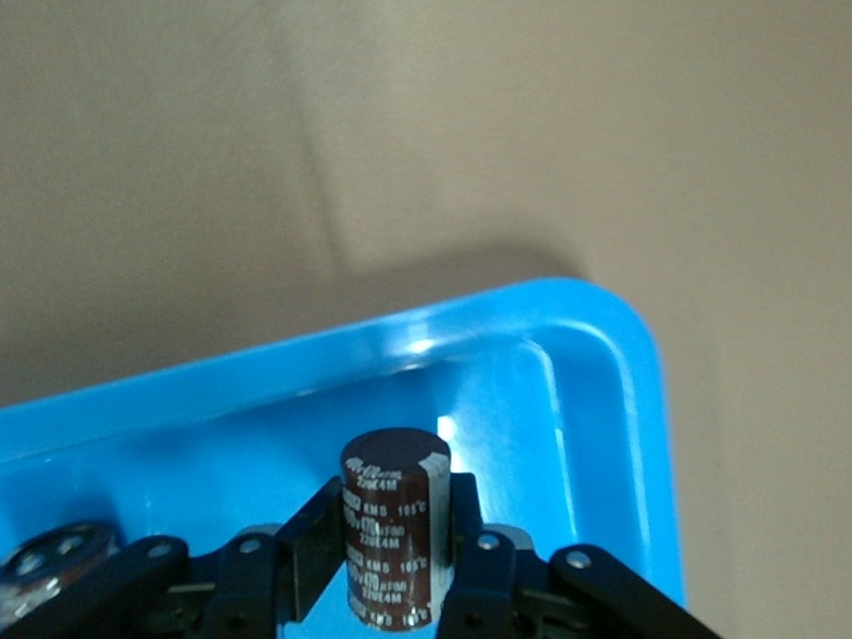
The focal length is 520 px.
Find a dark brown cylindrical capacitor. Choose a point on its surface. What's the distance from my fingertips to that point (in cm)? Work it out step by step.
Where the fingertips would meet: pixel (397, 520), depth ≈ 16.4 cm
Dark brown cylindrical capacitor: pixel (390, 538), depth ≈ 12.5 cm
Ahead = object depth − fingertip depth = 12.5 − 16.4 = -3.9 cm
Right of the fingertips ≈ 0.1 cm
Down from the fingertips ≈ -1.1 cm
Straight-line distance = √(ahead² + right² + down²) = √((-3.9)² + 0.1² + (-1.1)²) = 4.1 cm
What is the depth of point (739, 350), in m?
0.198
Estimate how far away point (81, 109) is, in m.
0.143
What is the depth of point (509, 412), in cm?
18.3
